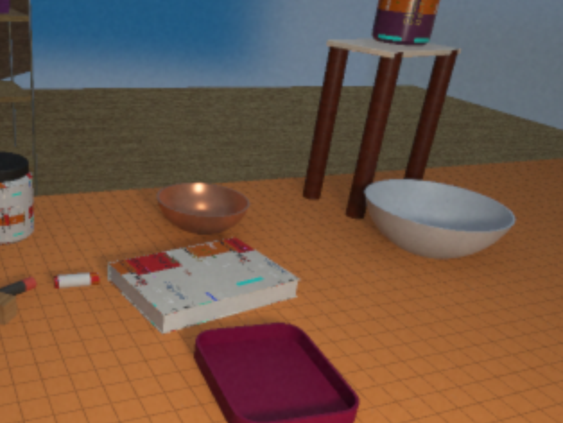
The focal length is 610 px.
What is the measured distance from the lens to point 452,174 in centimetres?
125.7

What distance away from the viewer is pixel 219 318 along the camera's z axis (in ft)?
2.081

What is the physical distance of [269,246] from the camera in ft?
2.706

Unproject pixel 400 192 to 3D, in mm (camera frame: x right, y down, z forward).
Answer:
(171, -24, 963)

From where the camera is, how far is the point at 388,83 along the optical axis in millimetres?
893

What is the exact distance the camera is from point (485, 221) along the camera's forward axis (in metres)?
0.921

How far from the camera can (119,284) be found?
2.144 feet

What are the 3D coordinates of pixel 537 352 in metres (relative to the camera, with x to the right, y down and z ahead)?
(0.259, 0.149, 0.676)

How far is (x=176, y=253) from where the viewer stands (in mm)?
711

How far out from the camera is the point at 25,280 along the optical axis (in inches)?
24.25

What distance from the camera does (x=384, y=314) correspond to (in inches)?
27.54
